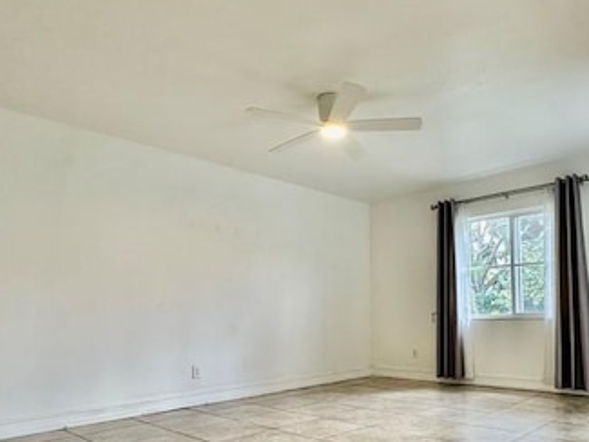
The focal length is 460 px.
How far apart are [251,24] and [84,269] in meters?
2.49

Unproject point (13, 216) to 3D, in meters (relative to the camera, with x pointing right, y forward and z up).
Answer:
(-2.08, 3.85, -0.02)

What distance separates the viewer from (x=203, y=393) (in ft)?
14.9

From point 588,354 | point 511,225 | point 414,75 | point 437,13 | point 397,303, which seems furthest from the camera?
point 397,303

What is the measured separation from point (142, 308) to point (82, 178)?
3.94 feet

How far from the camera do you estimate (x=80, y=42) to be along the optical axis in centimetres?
306

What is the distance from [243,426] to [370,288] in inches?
134

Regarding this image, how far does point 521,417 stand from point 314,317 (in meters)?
2.86

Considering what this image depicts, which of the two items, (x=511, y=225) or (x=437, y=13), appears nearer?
(x=437, y=13)

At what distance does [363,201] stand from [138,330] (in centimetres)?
358

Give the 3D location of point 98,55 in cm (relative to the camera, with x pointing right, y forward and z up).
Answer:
(-114, 318, 95)

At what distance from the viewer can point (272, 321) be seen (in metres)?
5.24

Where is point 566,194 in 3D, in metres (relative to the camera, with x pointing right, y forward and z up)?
(2.78, 4.43, 0.26)

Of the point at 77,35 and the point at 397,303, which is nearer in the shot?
the point at 77,35

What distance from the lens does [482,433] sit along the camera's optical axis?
9.51 feet

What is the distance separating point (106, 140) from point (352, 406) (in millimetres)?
3254

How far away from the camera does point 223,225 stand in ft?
16.6

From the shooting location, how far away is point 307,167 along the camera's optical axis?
5.12 metres

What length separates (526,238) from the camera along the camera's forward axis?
496cm

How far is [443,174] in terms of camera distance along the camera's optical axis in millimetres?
5324

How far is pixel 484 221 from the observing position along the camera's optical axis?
5.40 meters

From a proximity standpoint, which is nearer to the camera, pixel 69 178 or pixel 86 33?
pixel 86 33

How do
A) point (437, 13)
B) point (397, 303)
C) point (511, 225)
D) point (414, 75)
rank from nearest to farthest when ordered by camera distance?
point (437, 13)
point (414, 75)
point (511, 225)
point (397, 303)
